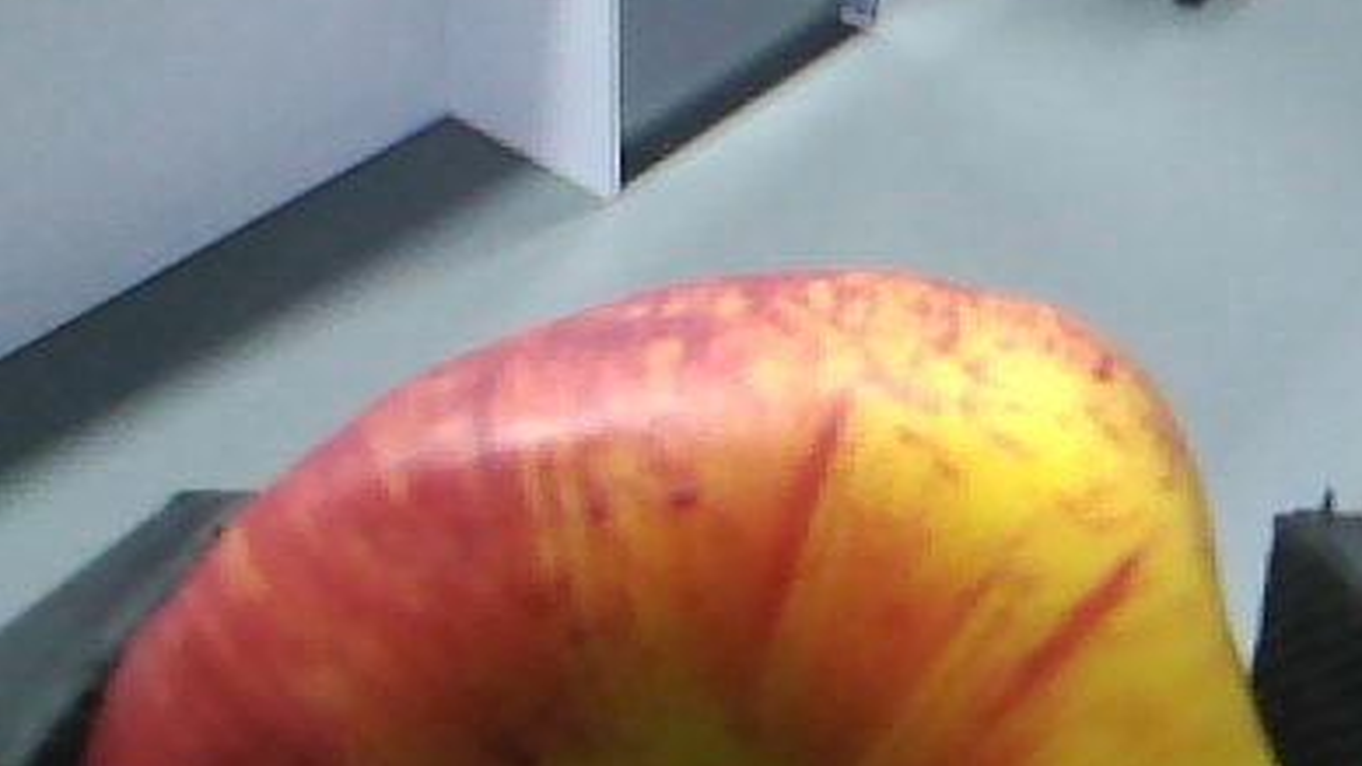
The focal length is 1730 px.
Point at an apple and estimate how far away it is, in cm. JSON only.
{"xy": [723, 687], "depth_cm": 8.9}
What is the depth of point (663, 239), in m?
2.243
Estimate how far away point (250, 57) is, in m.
2.132
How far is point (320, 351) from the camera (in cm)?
204.5
